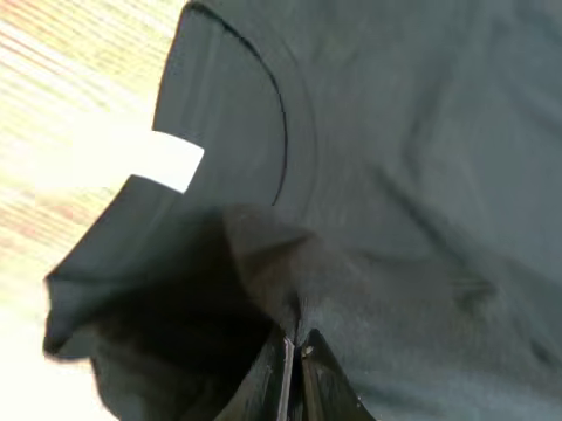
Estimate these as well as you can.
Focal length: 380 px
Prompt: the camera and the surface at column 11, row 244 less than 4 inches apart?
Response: No.

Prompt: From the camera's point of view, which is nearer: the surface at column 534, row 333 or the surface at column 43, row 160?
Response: The surface at column 43, row 160.

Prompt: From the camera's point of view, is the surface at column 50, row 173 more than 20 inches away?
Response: No.

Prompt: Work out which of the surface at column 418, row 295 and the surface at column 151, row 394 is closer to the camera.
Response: The surface at column 151, row 394.

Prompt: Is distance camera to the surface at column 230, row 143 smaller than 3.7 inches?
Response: No.

